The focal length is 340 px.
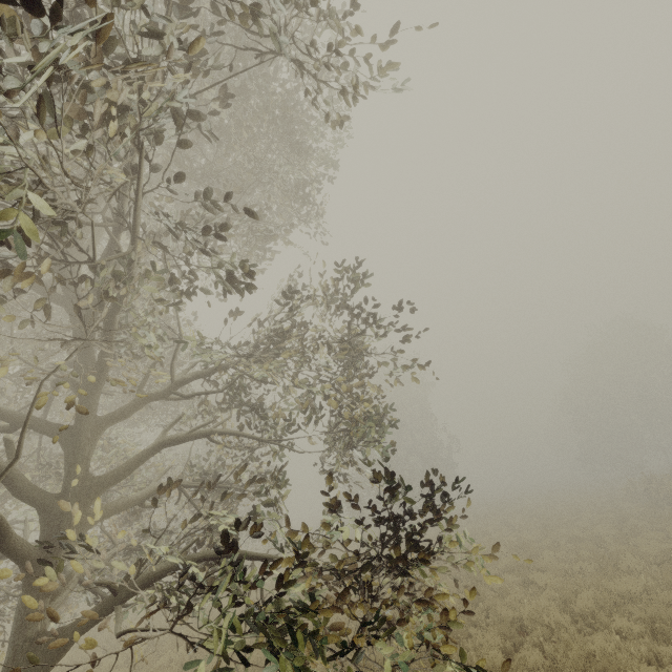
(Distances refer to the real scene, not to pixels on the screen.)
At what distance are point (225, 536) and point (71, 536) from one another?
1897 mm

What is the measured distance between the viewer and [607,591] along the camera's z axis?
898cm

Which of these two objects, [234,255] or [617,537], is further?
[617,537]

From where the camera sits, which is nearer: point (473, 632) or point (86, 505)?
point (86, 505)

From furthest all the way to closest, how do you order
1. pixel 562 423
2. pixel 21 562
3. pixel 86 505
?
pixel 562 423, pixel 86 505, pixel 21 562

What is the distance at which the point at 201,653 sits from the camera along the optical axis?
9.48 metres

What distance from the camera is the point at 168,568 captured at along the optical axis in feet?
15.7

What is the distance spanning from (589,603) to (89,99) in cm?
1309

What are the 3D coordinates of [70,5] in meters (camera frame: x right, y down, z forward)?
(-2.00, -2.49, 2.54)

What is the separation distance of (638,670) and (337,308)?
26.8 ft

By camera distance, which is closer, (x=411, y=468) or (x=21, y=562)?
(x=21, y=562)

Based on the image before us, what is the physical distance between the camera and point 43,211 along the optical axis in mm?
1976

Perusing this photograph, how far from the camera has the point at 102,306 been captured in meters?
5.26

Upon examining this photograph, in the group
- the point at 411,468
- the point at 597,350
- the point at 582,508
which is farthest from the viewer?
the point at 597,350

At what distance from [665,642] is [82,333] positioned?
13139 mm

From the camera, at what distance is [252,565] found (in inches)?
194

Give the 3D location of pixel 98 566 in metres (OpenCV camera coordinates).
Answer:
(-2.59, 2.51, 3.66)
